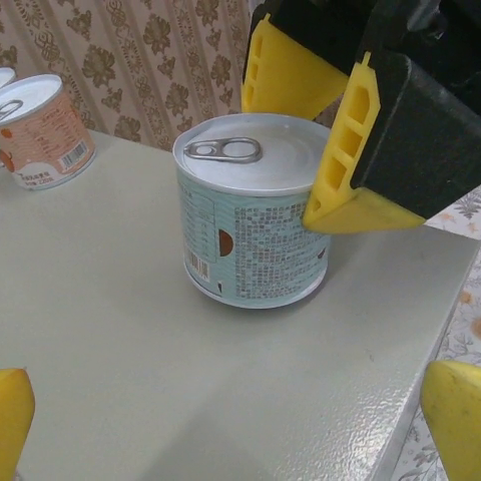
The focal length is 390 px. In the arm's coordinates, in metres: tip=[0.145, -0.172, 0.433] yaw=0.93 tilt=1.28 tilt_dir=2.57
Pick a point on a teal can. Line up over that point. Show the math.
Teal can: at (251, 230)
Where the gripper would land: (266, 474)
Error right in the image: about 0.007 m (measured parallel to the ground, though from here the point appears left of the landing spot)
Error up in the image: about 0.069 m
Image right, in the arm's axes = (cos(yaw), sin(yaw)) = (cos(0.93), sin(0.93)) = (0.598, 0.802)
Image up, in the arm's axes = (-sin(yaw), cos(yaw)) = (-0.802, 0.598)
Move = error right * image right + error up * image up = 0.007 * (0.598, 0.802) + 0.069 * (-0.802, 0.598) = (-0.051, 0.047) m
Goal = tip + move = (0.145, -0.172) + (-0.051, 0.047) = (0.094, -0.125) m
Distance to move = sqrt((-0.051)^2 + 0.047^2) = 0.069 m
Lined up already (within 0.02 m)? 0.069 >= 0.02, so no
